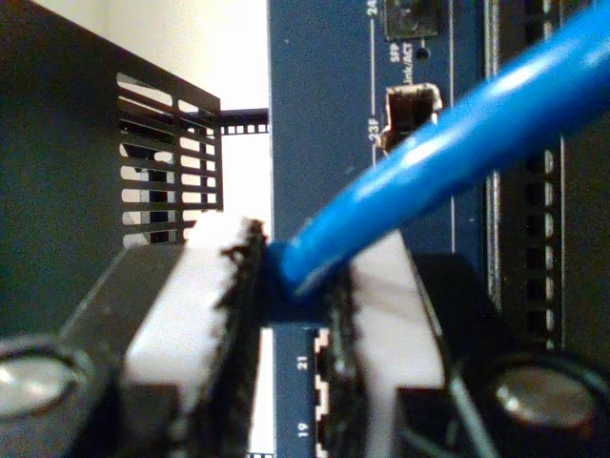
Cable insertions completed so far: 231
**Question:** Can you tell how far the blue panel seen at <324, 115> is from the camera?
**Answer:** Around 11.9 centimeters.

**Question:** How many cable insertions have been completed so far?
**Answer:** So far, 231 cable insertions have been completed.

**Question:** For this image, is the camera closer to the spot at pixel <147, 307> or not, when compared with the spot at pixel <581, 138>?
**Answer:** Yes.

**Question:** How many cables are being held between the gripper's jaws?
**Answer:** Just one.

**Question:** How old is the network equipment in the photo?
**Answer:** Can't tell from the photo.

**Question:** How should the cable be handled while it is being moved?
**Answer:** Hold it gently and avoid bending it sharply or yanking it.

